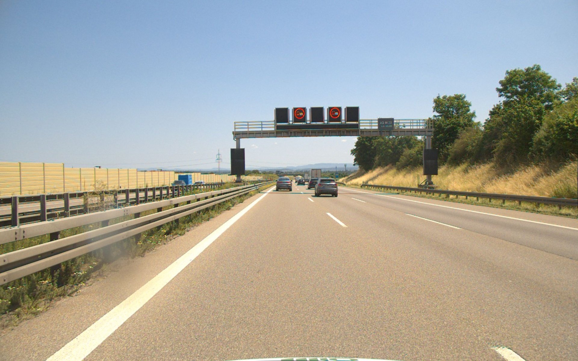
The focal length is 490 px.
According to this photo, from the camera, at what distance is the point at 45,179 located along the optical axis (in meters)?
56.3

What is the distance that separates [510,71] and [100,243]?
52.4m

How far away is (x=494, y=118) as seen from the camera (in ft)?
186

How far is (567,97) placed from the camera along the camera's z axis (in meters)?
42.2

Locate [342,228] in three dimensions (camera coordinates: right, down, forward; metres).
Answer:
(1.50, 1.49, 15.05)

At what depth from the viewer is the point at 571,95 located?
42.6 m

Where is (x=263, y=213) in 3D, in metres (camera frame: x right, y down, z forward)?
(-1.29, 1.47, 20.89)

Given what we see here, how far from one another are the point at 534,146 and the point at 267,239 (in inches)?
1299

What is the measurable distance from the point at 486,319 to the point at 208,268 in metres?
4.45

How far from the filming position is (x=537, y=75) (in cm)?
4969

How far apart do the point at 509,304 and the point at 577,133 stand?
32262mm

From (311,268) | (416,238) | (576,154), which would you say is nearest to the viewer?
(311,268)

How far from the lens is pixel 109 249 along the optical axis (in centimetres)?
900

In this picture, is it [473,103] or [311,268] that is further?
[473,103]

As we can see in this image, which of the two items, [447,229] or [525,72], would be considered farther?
[525,72]

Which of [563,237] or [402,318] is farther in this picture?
[563,237]

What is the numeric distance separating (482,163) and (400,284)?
45.4m

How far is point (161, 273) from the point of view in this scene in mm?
7639

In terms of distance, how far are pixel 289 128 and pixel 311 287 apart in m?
46.0

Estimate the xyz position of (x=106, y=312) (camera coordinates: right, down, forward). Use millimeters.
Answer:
(-2092, 1437, 5424)

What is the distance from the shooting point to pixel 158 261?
28.8 feet

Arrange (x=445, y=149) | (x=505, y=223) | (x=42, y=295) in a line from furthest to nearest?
(x=445, y=149), (x=505, y=223), (x=42, y=295)

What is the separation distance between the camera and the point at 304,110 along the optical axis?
5210 cm
